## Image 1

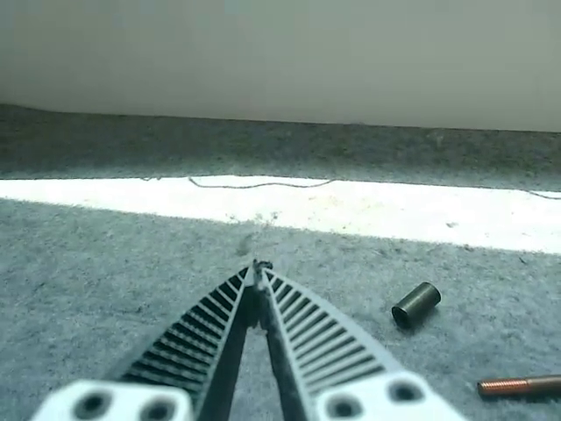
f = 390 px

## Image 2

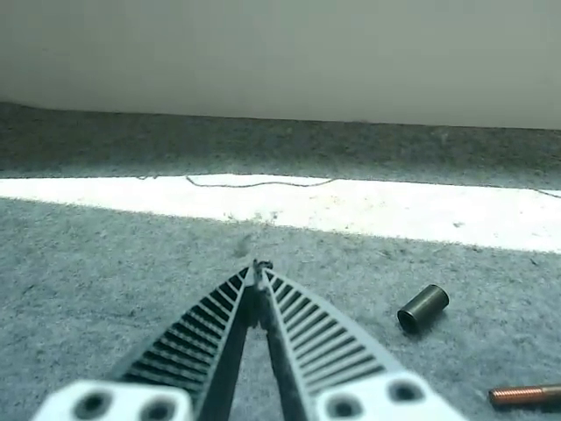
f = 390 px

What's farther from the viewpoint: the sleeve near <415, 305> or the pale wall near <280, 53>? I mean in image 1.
the pale wall
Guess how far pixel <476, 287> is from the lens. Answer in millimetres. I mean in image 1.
about 306 mm
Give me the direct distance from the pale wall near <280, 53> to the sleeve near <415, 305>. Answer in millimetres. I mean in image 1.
about 318 mm
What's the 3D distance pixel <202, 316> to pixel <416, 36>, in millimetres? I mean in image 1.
about 421 mm
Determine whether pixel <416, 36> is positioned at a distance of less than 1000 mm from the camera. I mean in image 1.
yes
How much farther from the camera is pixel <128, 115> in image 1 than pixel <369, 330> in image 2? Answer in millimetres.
258 mm
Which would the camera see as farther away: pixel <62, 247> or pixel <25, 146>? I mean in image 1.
pixel <25, 146>
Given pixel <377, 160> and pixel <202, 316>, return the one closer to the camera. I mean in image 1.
pixel <202, 316>
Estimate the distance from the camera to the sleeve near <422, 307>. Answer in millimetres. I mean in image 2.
about 264 mm
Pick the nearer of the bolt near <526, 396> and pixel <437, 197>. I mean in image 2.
the bolt near <526, 396>
